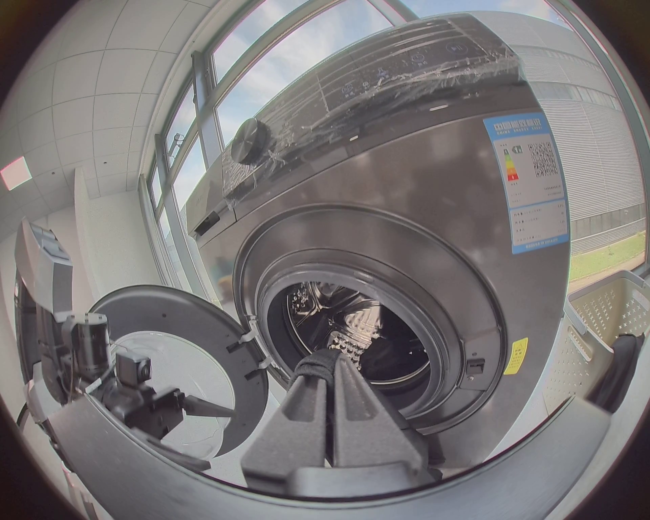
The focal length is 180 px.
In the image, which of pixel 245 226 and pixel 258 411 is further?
pixel 258 411

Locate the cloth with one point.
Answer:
(316,364)

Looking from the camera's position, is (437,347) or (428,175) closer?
(428,175)

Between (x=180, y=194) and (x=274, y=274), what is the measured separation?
2575 mm

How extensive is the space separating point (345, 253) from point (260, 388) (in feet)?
1.188

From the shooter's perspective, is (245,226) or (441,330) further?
(245,226)

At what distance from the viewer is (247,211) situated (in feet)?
0.751

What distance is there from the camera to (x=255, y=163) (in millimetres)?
186

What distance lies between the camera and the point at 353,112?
0.121 meters

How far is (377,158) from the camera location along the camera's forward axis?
133mm

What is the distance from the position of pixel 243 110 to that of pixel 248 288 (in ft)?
4.888

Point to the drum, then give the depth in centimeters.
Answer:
(352, 339), 58.8 centimeters

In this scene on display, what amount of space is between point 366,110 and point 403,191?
3.00 inches

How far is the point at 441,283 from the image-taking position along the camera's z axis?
14.8 centimetres

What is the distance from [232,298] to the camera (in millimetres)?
338

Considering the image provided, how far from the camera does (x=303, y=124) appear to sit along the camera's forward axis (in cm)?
14.5

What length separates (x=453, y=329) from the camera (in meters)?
0.154

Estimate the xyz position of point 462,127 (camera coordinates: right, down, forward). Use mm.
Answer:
(104, -101, 92)

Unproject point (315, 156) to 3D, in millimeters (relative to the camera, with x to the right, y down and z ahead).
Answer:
(-10, -101, 157)
